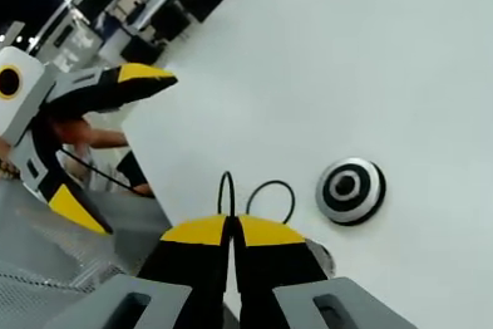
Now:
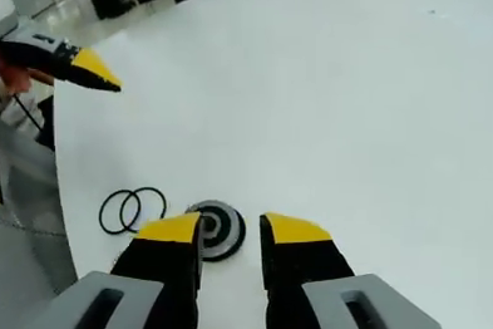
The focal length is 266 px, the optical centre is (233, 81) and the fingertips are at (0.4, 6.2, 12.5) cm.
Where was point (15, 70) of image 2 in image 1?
[74, 127]
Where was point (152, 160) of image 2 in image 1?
[256, 156]
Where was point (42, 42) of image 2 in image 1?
[83, 82]
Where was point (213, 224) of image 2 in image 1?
[352, 184]
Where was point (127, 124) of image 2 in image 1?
[213, 136]
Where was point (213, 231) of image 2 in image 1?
[355, 190]
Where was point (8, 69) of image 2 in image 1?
[67, 131]
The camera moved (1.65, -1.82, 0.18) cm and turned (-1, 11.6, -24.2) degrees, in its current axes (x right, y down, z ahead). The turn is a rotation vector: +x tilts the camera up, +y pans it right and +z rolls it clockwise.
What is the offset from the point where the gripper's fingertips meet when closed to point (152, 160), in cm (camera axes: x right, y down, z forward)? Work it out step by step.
In image 1: (256, 156)
Lens distortion: too large to triangulate
Depth by eye ≈ 23.4 cm
Right of the camera ≈ -7.6 cm
Down from the camera ≈ 7.4 cm
From the fingertips = (right, down, depth) - fingertips = (-7.6, 7.4, 23.4) - (0.4, 6.2, 12.5) = (-8.0, 1.2, 10.9) cm
Would closing now pinch that exact spot? no
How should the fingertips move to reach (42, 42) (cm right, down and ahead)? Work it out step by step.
In image 1: (83, 82)
Lens distortion: too large to triangulate
Depth by eye ≈ 18.3 cm
Right of the camera ≈ -16.3 cm
Down from the camera ≈ -3.4 cm
From the fingertips = (right, down, depth) - fingertips = (-16.3, -3.4, 18.3) - (0.4, 6.2, 12.5) = (-16.7, -9.6, 5.8) cm
Would closing now pinch that exact spot? no
